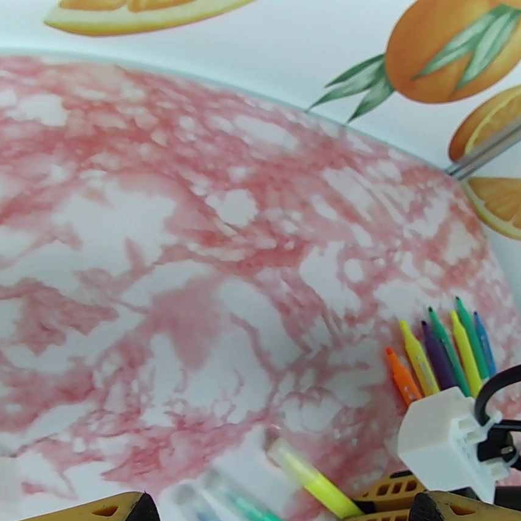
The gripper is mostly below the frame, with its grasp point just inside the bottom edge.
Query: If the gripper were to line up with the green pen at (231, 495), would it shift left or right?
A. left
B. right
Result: A
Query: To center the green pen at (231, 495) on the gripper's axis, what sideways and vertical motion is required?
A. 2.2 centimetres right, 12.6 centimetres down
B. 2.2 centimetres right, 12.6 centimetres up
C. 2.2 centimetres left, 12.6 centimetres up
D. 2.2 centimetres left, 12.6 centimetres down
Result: D
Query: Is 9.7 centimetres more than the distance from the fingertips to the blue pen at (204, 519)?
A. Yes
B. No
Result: B
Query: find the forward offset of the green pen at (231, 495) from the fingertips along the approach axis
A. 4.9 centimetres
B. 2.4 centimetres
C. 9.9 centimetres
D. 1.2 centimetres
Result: C
